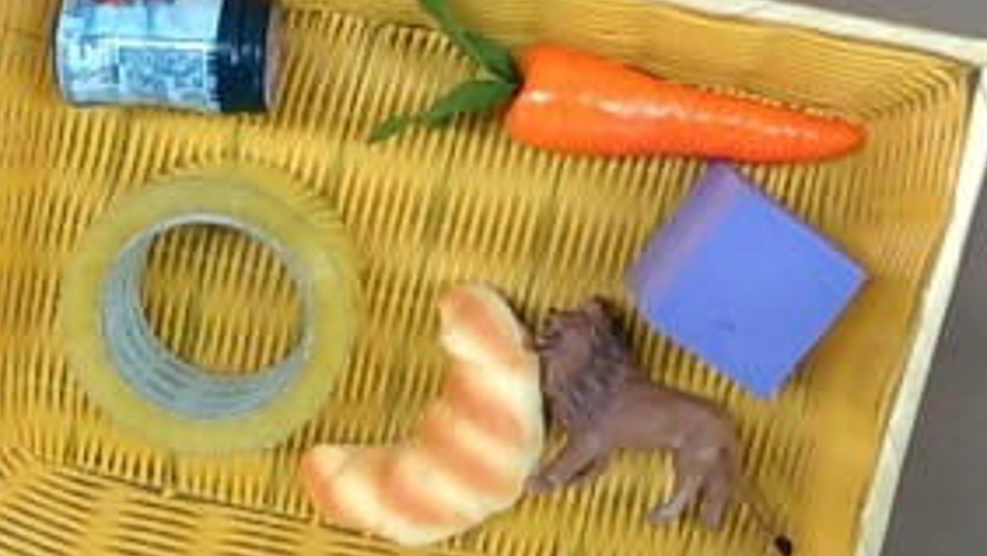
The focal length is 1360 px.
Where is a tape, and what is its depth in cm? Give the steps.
Location: (173, 403)
Endpoints: (61, 307), (355, 307)
Size in pixels = 355 - 61 = 294 px
True size ≈ 11.2 cm
Distance from the camera = focal length · true size / size in pixels = 1360 · 11.2 / 294 = 51.8 cm
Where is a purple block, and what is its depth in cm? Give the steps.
Location: (740, 281)
Endpoints: (667, 225), (816, 341)
Size in pixels = √((816 - 667)² + (341 - 225)²) = 189 px
True size ≈ 7.1 cm
Distance from the camera = focal length · true size / size in pixels = 1360 · 7.1 / 189 = 51.1 cm
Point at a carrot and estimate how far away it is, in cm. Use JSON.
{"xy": [568, 103], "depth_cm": 51.3}
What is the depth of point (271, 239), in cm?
51.1
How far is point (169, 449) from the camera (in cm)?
51.7
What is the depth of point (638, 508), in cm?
56.8
